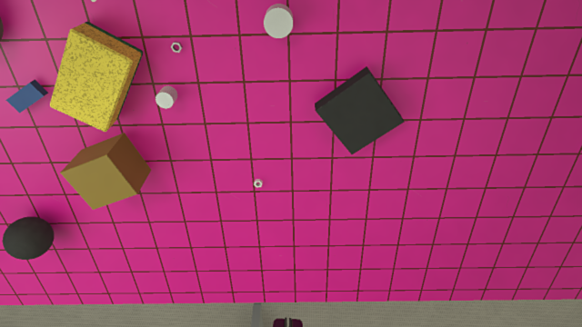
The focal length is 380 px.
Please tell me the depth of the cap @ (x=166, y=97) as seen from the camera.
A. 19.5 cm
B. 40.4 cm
B
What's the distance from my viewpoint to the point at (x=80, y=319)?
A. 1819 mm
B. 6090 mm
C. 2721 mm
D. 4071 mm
A
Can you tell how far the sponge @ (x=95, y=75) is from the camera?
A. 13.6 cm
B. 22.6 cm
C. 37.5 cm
C
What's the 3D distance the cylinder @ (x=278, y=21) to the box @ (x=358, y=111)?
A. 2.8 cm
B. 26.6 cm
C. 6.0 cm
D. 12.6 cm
D
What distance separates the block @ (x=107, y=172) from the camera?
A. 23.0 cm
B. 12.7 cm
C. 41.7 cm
C
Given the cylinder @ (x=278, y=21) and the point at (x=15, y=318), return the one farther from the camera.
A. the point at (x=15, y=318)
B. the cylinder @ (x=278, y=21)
A
